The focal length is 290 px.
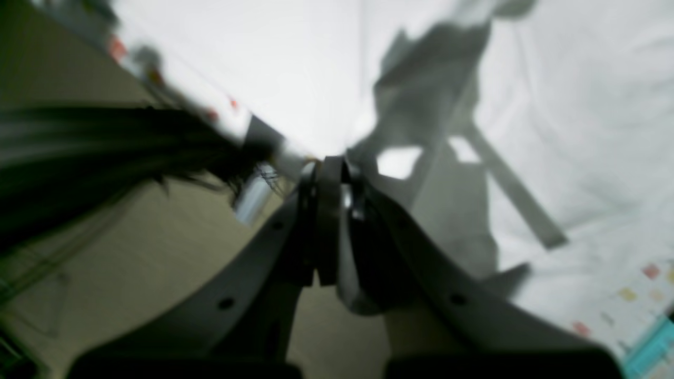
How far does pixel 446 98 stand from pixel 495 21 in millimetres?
53

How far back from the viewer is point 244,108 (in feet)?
0.679

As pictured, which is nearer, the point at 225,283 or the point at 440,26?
the point at 225,283

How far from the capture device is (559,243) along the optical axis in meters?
0.217

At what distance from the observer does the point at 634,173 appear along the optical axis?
0.650 feet

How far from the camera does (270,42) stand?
197 millimetres

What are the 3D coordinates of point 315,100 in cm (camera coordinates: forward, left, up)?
(20.3, 1.7, 6.0)

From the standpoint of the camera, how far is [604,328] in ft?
0.765

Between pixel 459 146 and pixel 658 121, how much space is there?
0.422 ft

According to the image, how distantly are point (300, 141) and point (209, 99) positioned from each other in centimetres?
7.1

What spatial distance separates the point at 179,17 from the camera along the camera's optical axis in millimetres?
196

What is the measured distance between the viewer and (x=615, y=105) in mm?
192

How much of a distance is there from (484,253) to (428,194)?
65mm

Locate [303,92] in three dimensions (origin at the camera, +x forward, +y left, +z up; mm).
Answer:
(202, 26, 66)

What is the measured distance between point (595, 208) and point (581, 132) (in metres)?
0.056

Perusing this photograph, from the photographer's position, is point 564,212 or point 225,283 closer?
point 225,283

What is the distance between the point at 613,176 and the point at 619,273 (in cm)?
8.1

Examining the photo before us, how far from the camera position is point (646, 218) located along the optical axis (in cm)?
20.8

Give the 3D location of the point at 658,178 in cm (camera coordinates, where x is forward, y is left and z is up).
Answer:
(19.9, -21.7, 0.7)

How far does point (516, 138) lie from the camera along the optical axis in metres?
0.200
